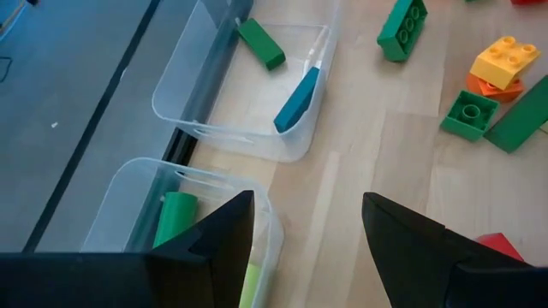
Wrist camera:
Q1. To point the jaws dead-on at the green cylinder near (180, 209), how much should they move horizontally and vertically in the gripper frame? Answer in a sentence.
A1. The gripper should go 4.0 in to the left and 3.2 in down.

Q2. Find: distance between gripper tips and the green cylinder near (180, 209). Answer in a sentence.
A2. The green cylinder near (180, 209) sits 7.3 in from the gripper's fingertips.

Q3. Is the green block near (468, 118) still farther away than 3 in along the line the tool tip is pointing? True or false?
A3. True

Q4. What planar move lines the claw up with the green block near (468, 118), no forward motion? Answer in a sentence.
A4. Lining the jaws up with the green block near (468, 118) requires a translation of 6.1 in to the right and 0.2 in up.

